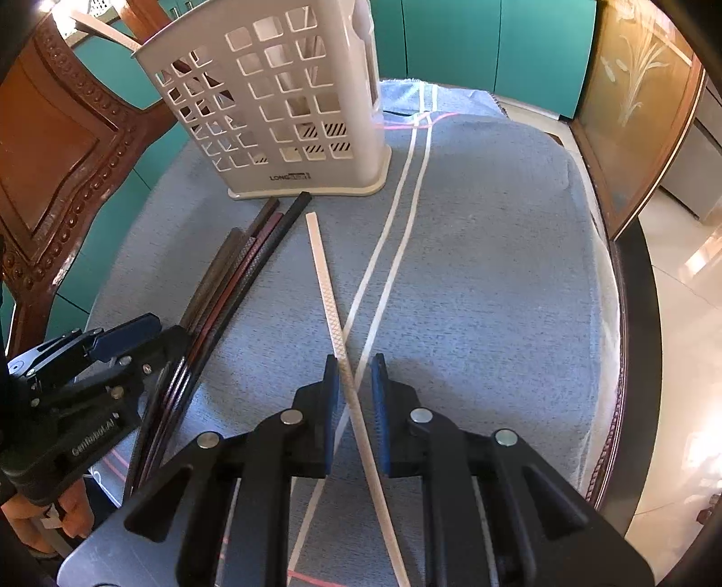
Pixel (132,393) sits 8.8cm from the camera.
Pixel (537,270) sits 13.5cm from the camera.
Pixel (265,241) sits 17.5cm from the camera.
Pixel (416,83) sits 21.0cm from the camera.
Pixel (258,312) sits 15.5cm from the camera.
